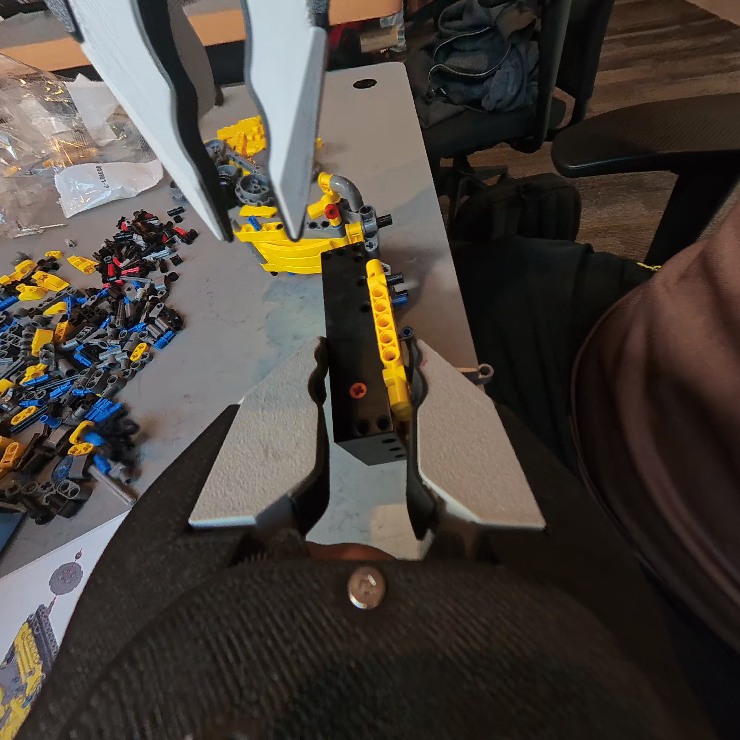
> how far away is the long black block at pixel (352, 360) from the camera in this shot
13.3 cm
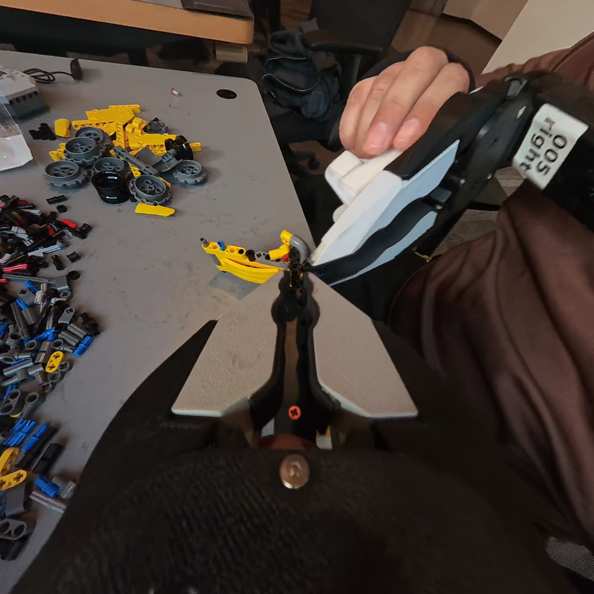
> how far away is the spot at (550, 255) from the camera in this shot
20.5 cm
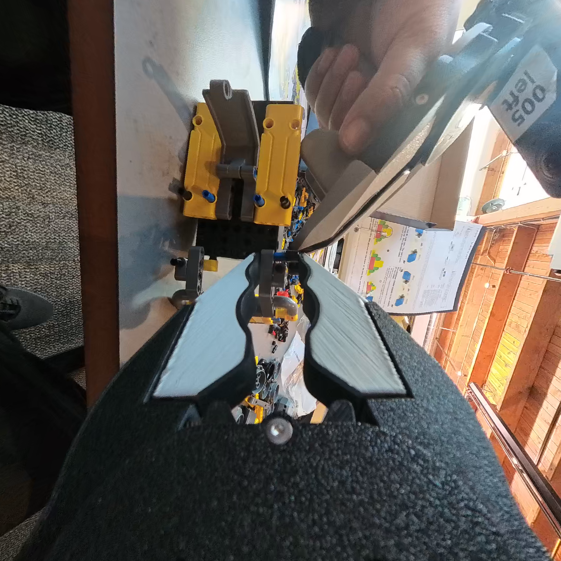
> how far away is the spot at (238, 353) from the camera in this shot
7.4 cm
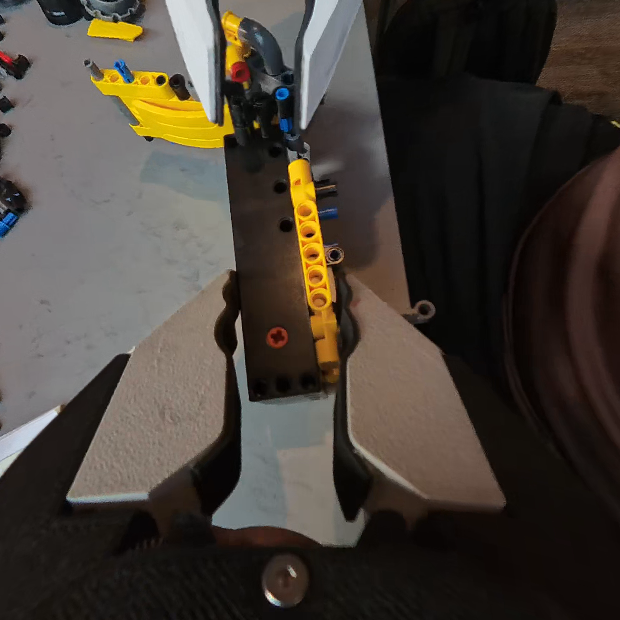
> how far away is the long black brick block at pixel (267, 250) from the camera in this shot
13.6 cm
